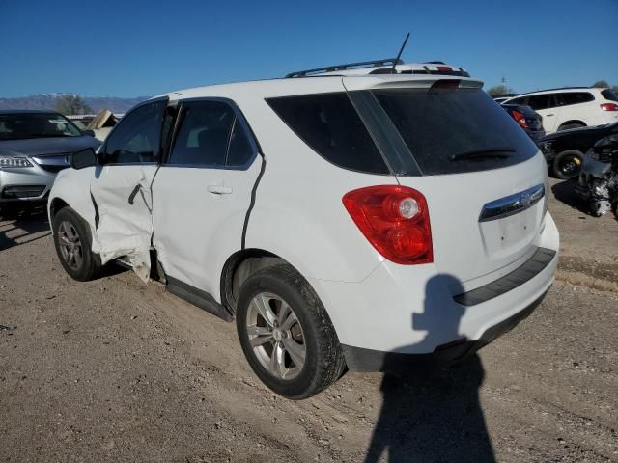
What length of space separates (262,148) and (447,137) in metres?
0.98

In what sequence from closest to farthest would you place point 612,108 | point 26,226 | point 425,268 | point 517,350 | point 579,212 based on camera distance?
point 425,268 → point 517,350 → point 579,212 → point 26,226 → point 612,108

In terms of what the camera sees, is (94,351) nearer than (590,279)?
Yes

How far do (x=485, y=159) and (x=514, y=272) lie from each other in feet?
2.05

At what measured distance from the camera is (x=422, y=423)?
2.36m

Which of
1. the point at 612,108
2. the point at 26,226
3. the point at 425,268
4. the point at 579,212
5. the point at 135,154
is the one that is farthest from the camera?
the point at 612,108

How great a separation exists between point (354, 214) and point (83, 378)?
2171mm

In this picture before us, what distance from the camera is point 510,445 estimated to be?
2174mm

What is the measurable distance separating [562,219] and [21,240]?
7447mm

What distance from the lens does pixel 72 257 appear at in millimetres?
4387

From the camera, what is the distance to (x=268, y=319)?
2.50 metres

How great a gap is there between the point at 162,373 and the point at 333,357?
1.32 meters

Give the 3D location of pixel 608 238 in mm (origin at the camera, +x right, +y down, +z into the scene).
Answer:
(3348, 81, 4941)

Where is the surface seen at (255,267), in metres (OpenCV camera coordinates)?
(-0.32, 0.21, 2.60)

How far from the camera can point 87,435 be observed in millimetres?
2385

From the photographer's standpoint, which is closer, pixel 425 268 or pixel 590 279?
pixel 425 268

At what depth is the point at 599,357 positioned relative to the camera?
9.33 ft

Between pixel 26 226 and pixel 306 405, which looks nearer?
pixel 306 405

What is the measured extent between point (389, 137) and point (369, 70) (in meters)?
0.87

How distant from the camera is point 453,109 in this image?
2.38 metres

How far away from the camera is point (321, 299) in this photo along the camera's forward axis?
84.5 inches

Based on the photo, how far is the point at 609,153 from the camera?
19.1ft

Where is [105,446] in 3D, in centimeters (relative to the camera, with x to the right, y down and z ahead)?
(-106, 112, 230)
